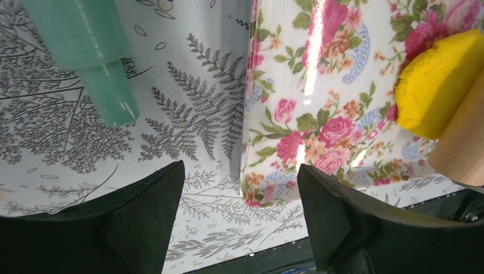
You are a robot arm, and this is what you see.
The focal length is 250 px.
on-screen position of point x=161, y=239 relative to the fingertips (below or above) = below
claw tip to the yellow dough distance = 0.166 m
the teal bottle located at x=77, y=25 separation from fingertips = 0.105 m
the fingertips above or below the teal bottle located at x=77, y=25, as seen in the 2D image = below
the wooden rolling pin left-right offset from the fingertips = 0.165 m to the right
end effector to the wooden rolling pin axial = 0.026 m
